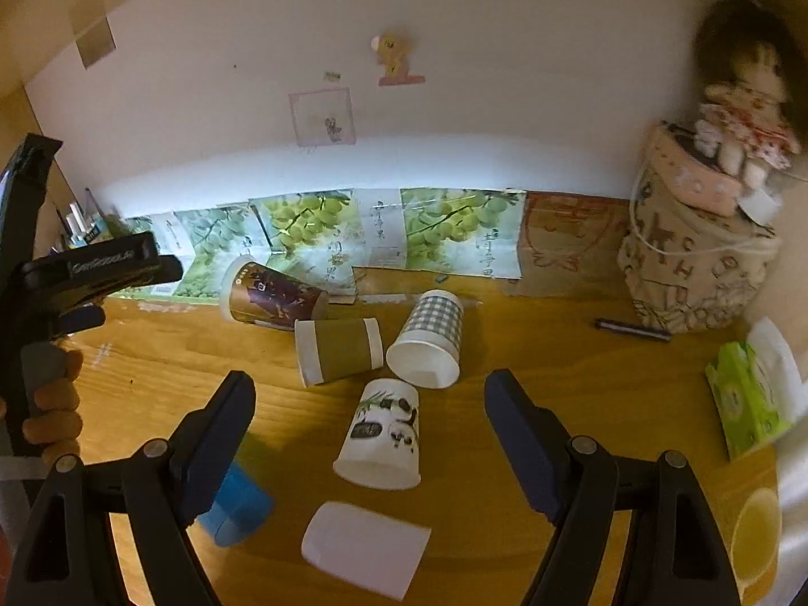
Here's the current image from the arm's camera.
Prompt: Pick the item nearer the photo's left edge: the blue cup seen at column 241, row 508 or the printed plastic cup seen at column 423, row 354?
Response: the blue cup

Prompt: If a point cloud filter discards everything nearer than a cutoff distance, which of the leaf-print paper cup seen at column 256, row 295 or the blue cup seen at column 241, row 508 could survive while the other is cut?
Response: the leaf-print paper cup

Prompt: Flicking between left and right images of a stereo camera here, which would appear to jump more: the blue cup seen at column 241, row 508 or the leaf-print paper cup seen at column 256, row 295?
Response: the blue cup

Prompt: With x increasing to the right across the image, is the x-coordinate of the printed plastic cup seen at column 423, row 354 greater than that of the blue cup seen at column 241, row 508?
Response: yes

